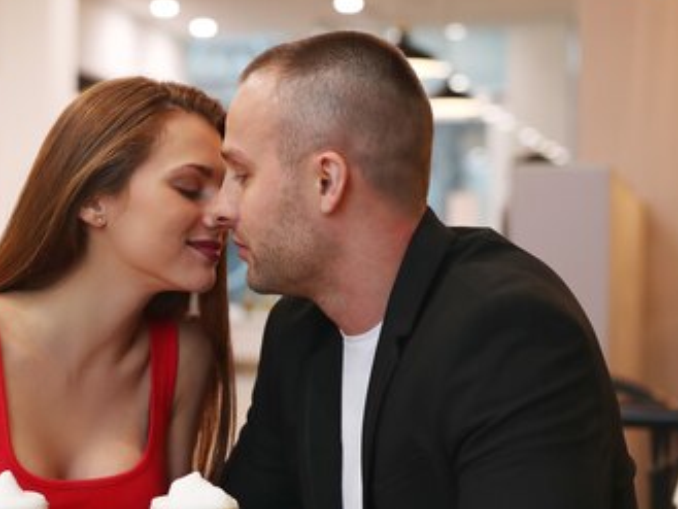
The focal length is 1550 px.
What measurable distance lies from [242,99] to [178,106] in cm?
28

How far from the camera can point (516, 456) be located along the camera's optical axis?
142cm

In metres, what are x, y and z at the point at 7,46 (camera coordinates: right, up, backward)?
(-2.16, 1.36, -10.04)

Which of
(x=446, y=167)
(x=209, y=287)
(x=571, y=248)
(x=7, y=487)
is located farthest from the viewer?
(x=446, y=167)

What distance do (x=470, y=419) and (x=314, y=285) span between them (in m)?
0.28

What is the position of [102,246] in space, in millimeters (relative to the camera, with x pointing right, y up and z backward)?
(-299, 11, -1941)

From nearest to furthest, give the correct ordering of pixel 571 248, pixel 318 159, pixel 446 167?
pixel 318 159, pixel 571 248, pixel 446 167

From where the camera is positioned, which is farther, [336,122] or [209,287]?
[209,287]

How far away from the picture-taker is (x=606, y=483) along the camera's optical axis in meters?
1.47

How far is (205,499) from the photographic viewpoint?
135 cm

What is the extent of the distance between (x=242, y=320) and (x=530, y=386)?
9582 mm

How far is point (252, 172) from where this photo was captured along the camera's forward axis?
167 centimetres

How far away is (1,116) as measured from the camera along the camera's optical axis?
9953 mm

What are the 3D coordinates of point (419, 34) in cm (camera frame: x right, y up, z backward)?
(83, 229, -1627)

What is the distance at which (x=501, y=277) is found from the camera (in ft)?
5.15

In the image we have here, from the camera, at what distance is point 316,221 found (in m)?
1.65

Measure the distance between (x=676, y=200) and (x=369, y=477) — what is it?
5.55 metres

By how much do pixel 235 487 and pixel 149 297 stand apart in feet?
0.91

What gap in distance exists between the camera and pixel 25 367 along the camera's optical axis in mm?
1871

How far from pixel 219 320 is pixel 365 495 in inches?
21.0

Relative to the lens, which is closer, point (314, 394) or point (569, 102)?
point (314, 394)

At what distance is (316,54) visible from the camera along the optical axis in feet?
5.37

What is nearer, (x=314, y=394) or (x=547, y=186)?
(x=314, y=394)
